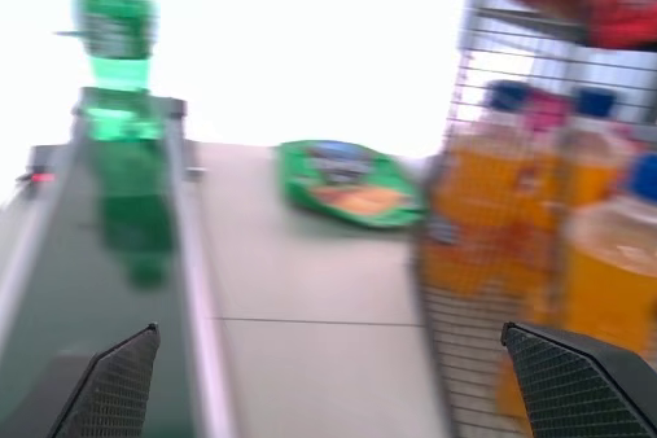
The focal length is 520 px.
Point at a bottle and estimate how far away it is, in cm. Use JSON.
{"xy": [471, 217], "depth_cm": 37.2}
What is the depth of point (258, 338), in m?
0.347
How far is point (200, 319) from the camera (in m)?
0.239
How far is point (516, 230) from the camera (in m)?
0.374
